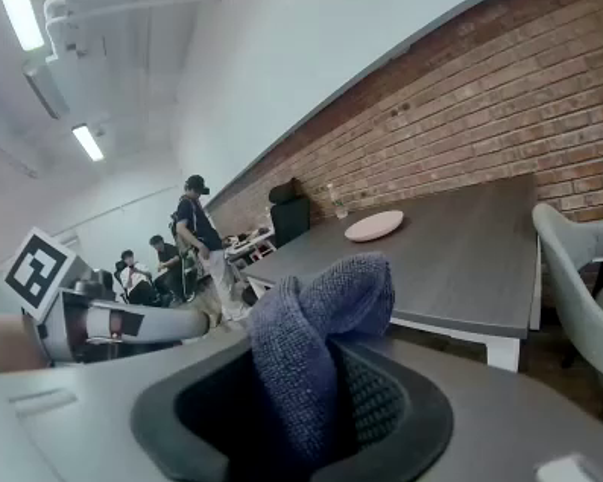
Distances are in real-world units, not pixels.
[INFO] line length point 391,72 to point 339,151: 0.6 m.
[INFO] line length point 230,228 to point 79,202: 3.0 m.
[INFO] line length point 143,212 to point 406,40: 4.7 m.
[INFO] point 339,151 depth value: 1.4 m.
[INFO] estimated depth of point 79,202: 3.2 m.
[INFO] more distant of point 243,234 / point 391,72: Point 243,234.
[INFO] viewer distance to point 143,212: 3.8 m.
